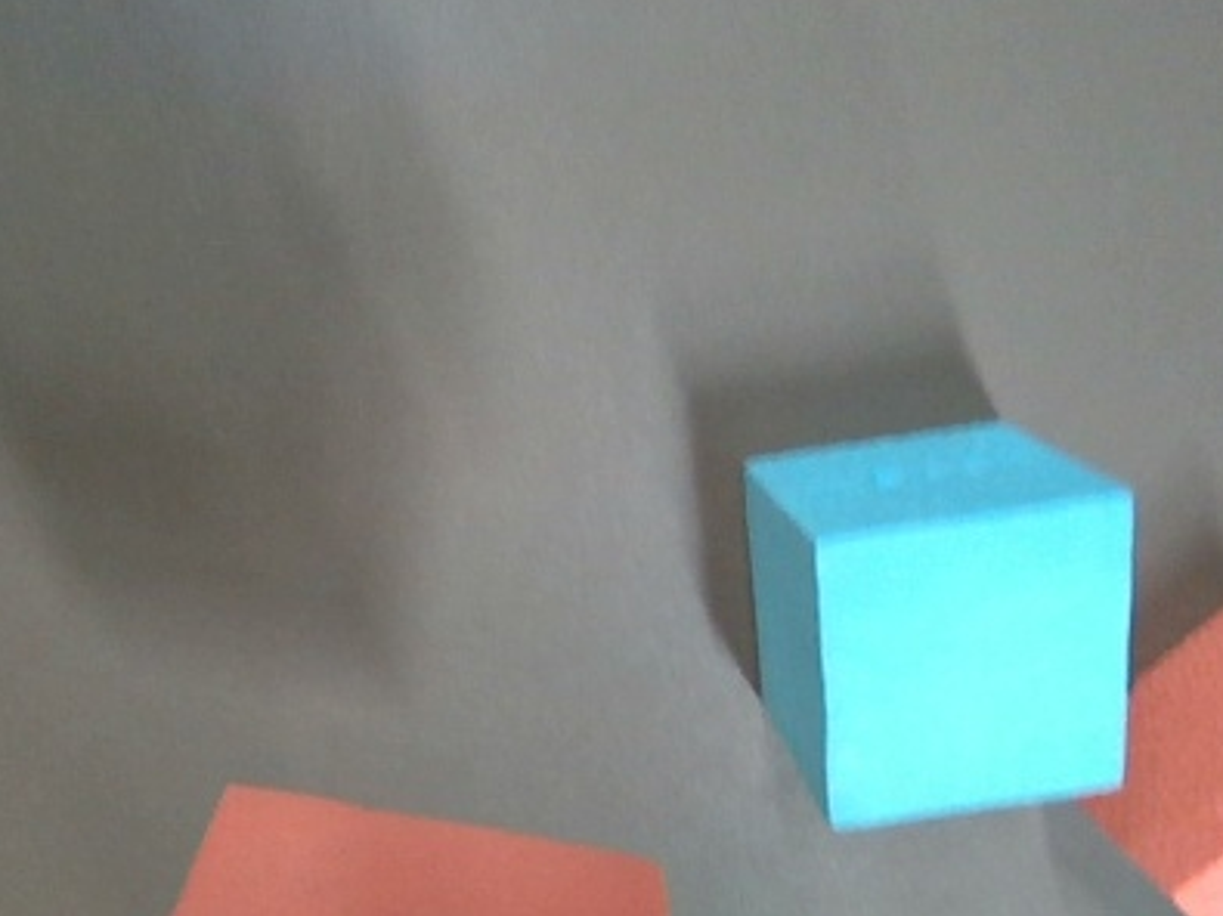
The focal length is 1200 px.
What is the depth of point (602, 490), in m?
0.270
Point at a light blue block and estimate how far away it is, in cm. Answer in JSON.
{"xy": [945, 574], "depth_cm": 21.8}
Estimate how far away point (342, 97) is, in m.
0.239
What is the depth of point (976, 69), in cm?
24.0
